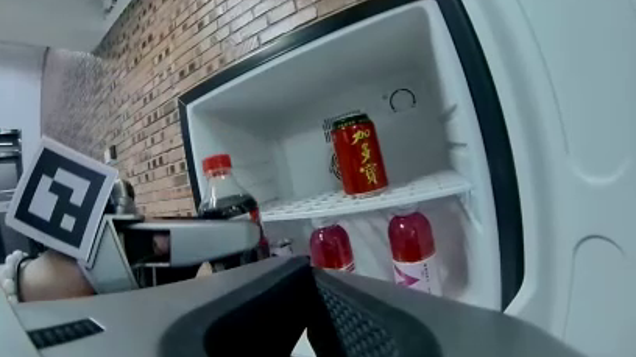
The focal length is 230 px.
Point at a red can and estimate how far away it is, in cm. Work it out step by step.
Location: (359, 156)
Endpoints: (338, 160), (378, 149)
Span in pixels = √((378 - 338)² + (160 - 149)²) = 41 px
True span ≈ 5.8 cm
Depth = focal length · true span / span in pixels = 230 · 5.8 / 41 = 32.5 cm
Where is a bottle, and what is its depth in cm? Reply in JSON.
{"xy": [229, 195], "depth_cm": 20.6}
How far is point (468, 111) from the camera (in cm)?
19.4
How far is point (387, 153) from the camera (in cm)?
42.3
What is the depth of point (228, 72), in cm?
31.1
